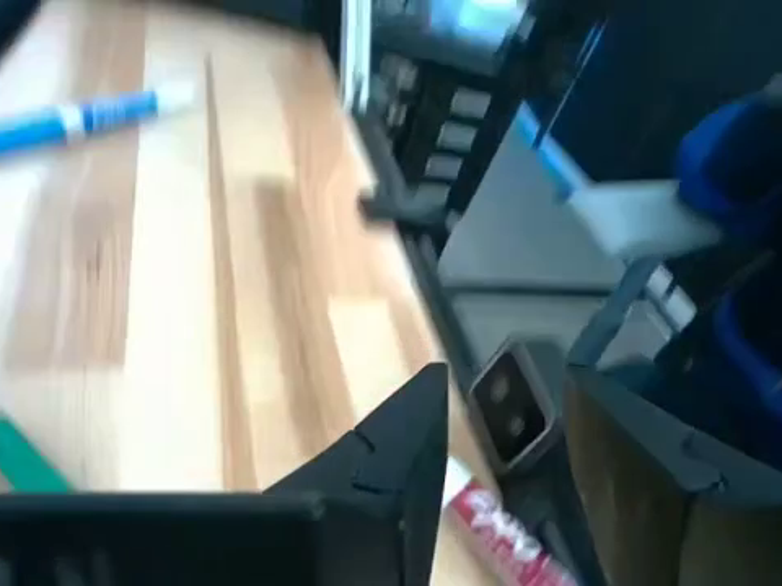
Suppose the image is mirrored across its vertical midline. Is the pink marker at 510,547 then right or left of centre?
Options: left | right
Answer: left
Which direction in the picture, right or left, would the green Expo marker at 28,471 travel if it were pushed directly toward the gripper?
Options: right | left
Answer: right
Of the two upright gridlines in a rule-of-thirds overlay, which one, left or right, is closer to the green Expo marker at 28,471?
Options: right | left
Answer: left
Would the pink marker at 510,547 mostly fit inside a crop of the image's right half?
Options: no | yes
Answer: yes
